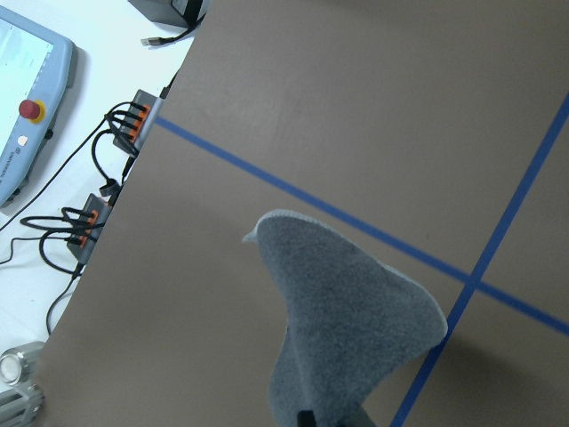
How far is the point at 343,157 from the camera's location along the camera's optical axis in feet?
1.447

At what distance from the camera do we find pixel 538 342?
1.256 feet

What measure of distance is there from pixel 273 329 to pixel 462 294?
0.650ft

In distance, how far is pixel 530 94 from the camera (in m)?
0.398

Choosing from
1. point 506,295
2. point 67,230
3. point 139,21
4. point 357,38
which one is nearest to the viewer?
point 506,295

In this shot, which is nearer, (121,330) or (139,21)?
(121,330)

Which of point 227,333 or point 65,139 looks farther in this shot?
point 65,139

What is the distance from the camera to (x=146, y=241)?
0.494 metres

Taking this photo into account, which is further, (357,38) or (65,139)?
(65,139)

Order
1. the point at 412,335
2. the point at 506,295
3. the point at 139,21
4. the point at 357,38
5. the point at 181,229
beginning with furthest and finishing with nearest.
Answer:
1. the point at 139,21
2. the point at 181,229
3. the point at 357,38
4. the point at 506,295
5. the point at 412,335

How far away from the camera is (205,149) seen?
0.482 meters

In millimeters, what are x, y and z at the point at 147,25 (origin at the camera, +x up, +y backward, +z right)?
(285, -626, -211)

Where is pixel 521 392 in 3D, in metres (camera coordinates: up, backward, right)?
(-0.169, -0.384, 0.221)

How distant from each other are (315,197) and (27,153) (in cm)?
48.1

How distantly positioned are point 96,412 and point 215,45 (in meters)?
0.462

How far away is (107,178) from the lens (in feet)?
1.797

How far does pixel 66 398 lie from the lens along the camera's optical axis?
1.659 feet

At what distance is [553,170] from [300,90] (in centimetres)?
26.6

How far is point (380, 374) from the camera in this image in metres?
0.173

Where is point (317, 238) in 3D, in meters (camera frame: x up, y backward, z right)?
(-0.015, -0.231, 0.018)

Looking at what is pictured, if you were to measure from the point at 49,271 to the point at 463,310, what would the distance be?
602mm

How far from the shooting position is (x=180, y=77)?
1.626 feet

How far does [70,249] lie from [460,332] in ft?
1.766
